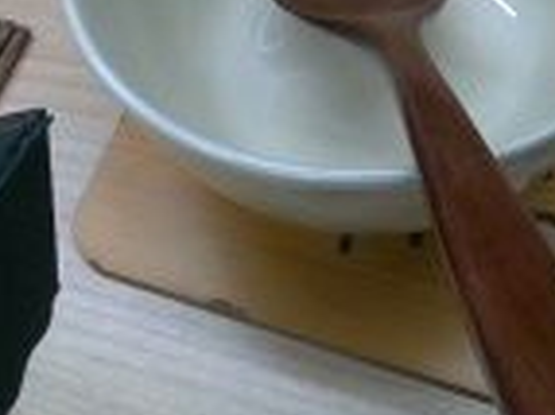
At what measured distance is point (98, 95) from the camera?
0.23 m

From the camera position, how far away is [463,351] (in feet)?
0.61

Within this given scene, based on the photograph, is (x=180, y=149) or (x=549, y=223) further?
(x=549, y=223)

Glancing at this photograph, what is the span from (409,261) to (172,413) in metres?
0.06

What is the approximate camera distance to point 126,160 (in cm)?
21.6

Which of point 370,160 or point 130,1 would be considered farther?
point 370,160

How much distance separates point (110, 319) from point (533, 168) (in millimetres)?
111

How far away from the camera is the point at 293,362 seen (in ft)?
0.63

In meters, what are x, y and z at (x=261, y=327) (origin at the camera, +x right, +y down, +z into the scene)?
(-0.004, 0.027, 0.197)

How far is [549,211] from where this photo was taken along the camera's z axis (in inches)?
7.75

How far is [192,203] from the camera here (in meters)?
0.21

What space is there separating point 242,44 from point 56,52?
0.06 meters

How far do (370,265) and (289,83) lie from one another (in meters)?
0.05

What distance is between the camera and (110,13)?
16.8cm

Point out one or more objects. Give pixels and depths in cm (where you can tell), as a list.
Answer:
- wooden spoon (459,207)
- coaster (246,265): 20.0 cm

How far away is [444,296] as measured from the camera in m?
0.19

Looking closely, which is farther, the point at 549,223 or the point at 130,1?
the point at 549,223

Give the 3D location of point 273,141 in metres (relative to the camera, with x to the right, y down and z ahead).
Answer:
(-0.001, -0.017, 0.208)
